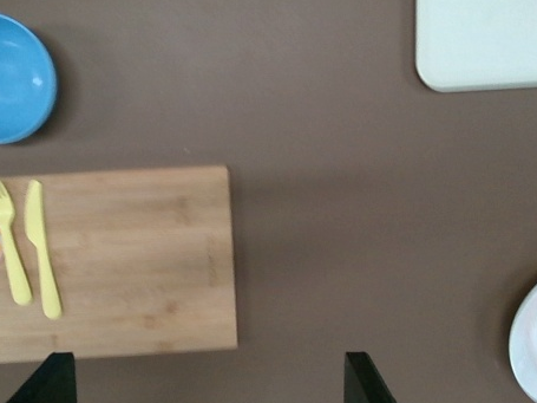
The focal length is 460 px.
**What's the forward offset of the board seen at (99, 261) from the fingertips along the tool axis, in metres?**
Along the tool axis, the board seen at (99, 261) sits beyond the tool tip by 0.392 m.

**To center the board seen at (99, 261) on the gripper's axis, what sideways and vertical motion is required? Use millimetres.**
The alignment correction needed for the board seen at (99, 261) in the end effector's frame is 162 mm to the left and 61 mm down.

